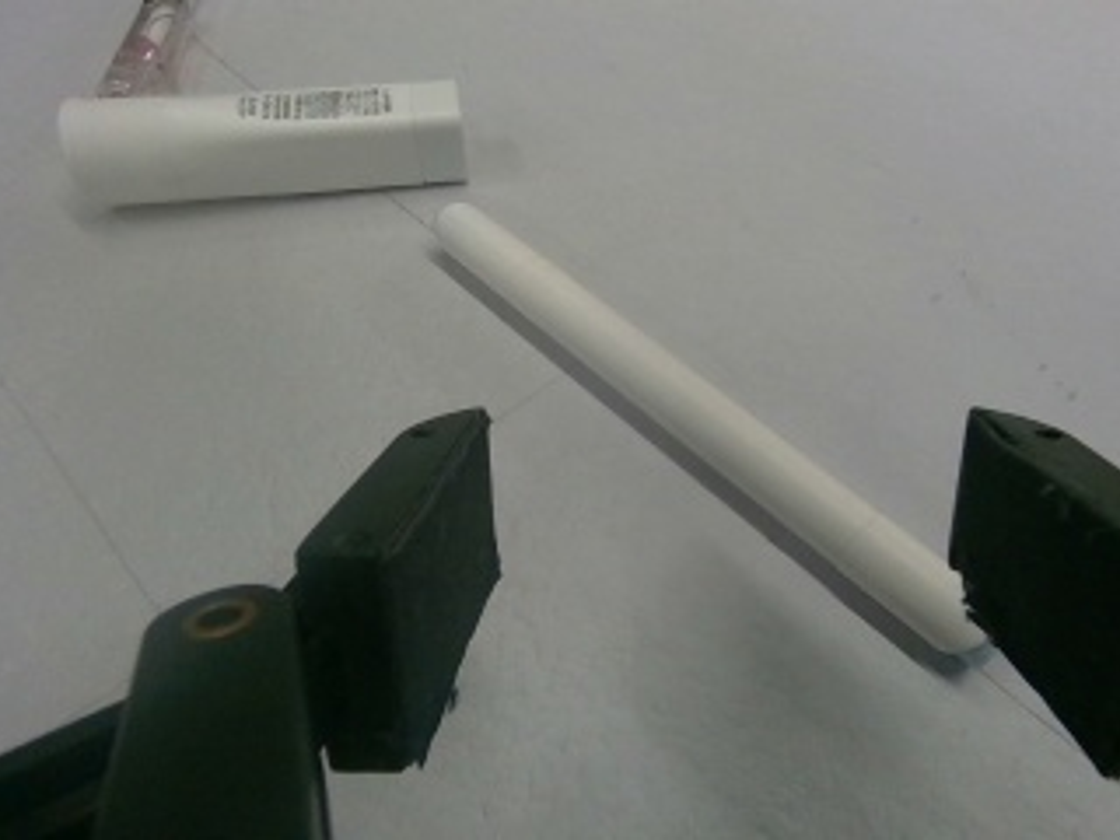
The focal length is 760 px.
**Question:** Facing the lens head-on, would the tube be off to your left or right?
**Answer:** Right.

**Question:** If I poke the tube on its right side, will it slide toward the centre of the photo?
**Answer:** No.

